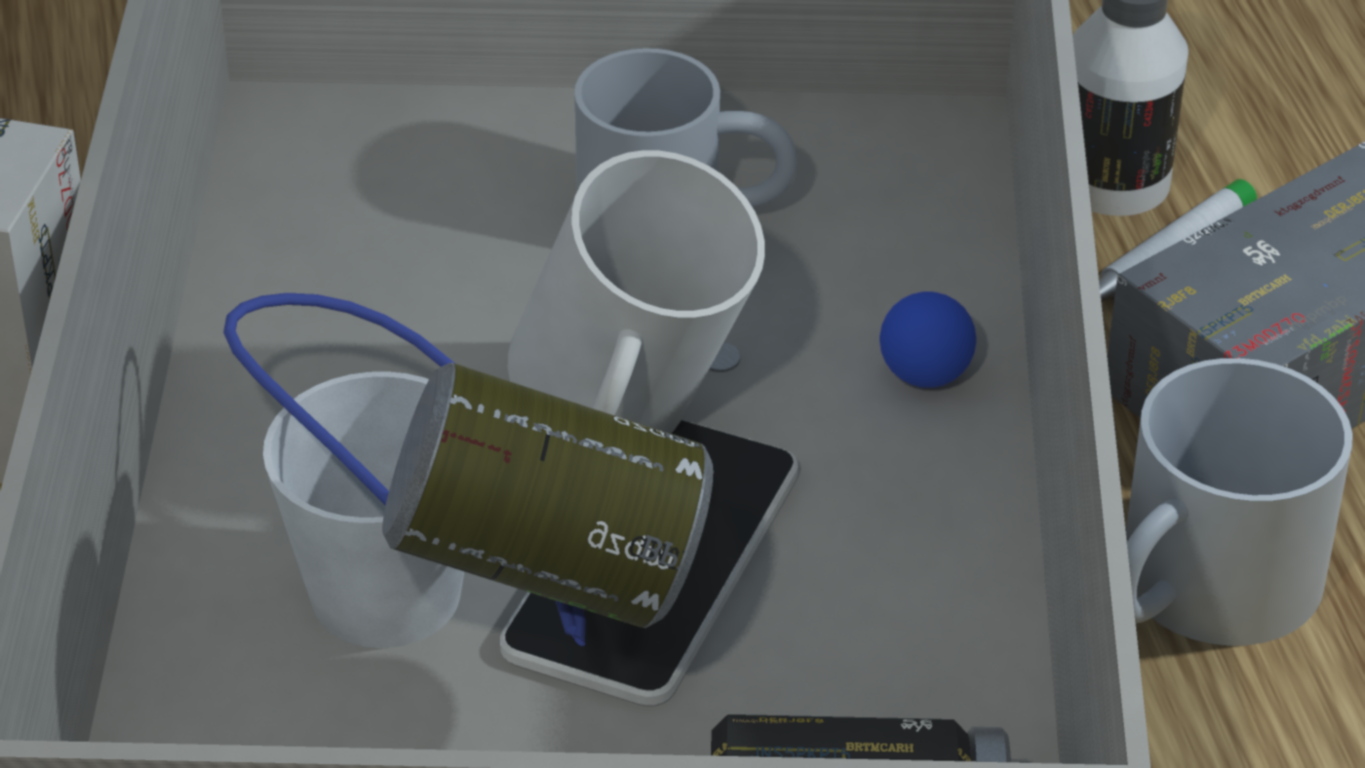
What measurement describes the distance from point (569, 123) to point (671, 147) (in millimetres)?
136

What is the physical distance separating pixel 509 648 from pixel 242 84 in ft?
1.370

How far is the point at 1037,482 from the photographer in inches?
55.68

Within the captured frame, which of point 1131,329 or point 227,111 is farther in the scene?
point 227,111

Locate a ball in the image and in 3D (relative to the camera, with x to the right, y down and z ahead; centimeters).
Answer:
(927, 339), at (10.7, -1.9, 143.4)

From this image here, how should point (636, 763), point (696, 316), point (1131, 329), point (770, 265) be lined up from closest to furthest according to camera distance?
point (636, 763), point (696, 316), point (1131, 329), point (770, 265)

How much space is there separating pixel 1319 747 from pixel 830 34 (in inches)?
18.37

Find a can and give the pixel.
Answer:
[548, 496]

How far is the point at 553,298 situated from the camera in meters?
1.359

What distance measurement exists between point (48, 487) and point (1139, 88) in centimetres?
56.0

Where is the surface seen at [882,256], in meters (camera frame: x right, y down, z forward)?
(0.093, -0.059, 1.531)

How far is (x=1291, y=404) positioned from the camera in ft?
4.463

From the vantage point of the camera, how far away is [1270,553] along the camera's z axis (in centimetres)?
131.6

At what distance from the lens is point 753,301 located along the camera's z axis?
4.944ft

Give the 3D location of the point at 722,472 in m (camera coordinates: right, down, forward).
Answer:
(0.017, 0.038, 1.410)

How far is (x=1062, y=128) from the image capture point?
134.0 cm

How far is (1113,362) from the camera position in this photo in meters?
1.451

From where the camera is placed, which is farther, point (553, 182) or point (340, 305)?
point (553, 182)

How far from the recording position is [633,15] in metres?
1.597
